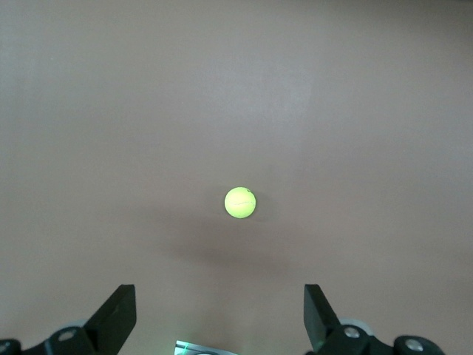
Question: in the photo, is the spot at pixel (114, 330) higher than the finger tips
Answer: no

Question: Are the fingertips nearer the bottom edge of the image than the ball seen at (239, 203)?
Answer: yes

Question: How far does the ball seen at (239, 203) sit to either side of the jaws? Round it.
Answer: right by 1 cm

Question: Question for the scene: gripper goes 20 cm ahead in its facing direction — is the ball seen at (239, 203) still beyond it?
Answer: yes

